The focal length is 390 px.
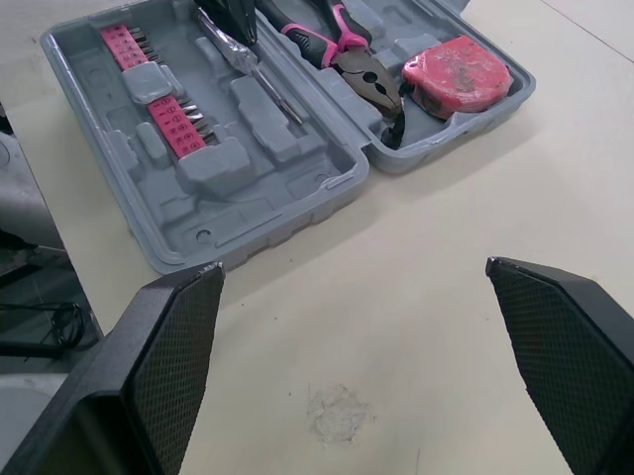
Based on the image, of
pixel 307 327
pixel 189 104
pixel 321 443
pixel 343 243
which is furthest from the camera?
pixel 189 104

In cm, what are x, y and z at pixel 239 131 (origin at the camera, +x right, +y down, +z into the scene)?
(-4.6, -6.0, 22.2)

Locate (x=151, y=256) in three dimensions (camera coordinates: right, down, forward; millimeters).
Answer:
(-75, 9, 172)

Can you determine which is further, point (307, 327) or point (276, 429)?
point (307, 327)

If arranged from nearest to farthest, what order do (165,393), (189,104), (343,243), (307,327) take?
(165,393), (307,327), (343,243), (189,104)

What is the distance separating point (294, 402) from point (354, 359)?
0.103ft

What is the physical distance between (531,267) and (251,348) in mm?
123

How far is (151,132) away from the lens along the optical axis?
0.21 metres

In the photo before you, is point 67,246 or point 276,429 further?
point 67,246

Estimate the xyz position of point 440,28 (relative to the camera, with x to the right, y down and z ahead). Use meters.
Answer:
(0.086, -0.150, 0.279)

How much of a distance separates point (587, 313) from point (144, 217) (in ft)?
0.58

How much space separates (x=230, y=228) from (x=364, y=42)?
15.5 centimetres

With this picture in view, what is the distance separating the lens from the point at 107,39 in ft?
0.81

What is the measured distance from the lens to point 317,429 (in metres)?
0.16

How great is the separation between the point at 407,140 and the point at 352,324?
119 mm

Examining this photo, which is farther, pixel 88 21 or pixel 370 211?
pixel 88 21

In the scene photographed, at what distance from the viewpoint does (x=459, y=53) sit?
0.824ft

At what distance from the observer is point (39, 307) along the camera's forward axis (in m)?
0.84

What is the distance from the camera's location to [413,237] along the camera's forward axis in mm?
205

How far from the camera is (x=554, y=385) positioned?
7.5 centimetres

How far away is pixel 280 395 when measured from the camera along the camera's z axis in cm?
16.4

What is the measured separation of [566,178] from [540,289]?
0.624 ft

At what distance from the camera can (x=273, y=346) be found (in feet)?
0.57
